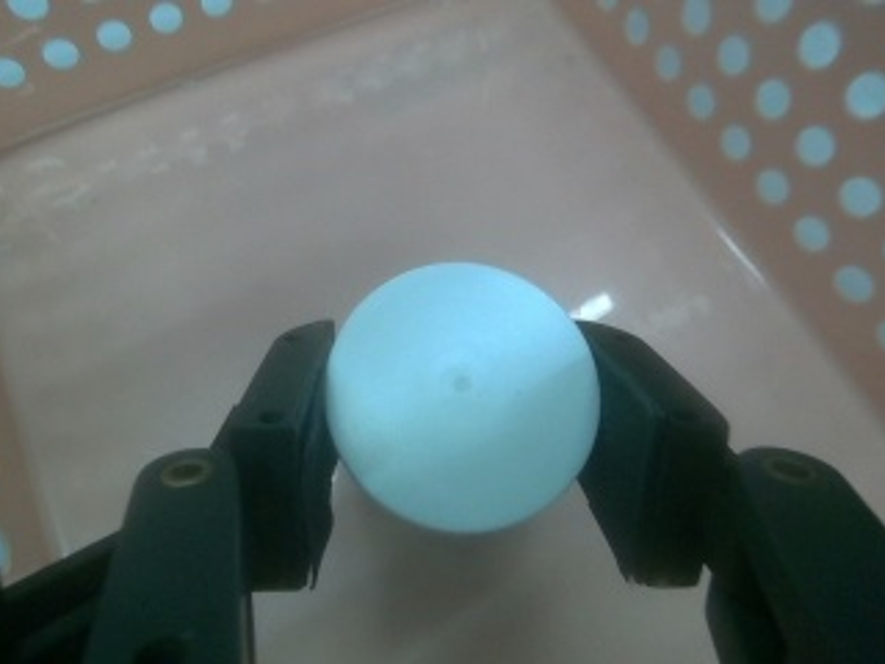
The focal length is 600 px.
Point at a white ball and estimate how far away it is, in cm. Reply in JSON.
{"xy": [460, 397], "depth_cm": 7.5}
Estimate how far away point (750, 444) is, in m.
0.149
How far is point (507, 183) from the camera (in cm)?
17.5
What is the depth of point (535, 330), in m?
0.078
